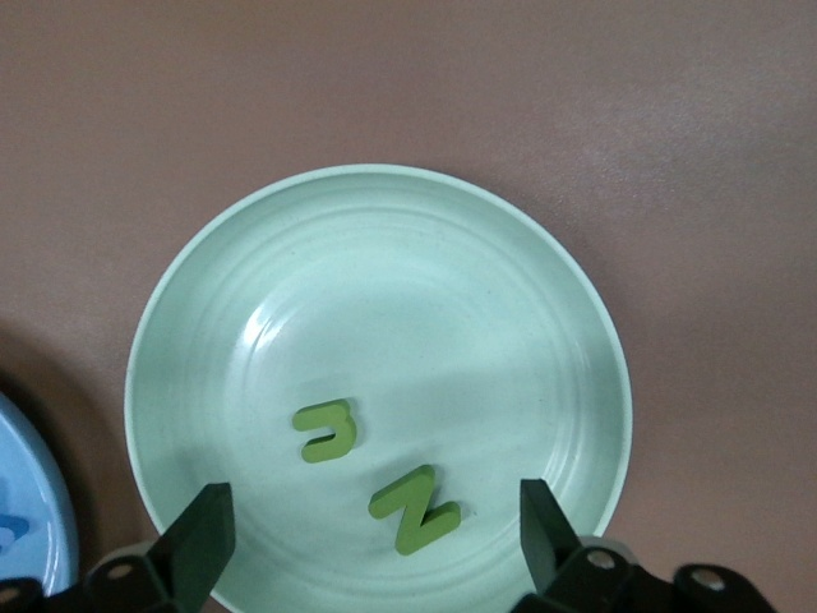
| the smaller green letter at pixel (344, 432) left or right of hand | Left |
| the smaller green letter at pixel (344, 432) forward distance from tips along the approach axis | 5 cm |
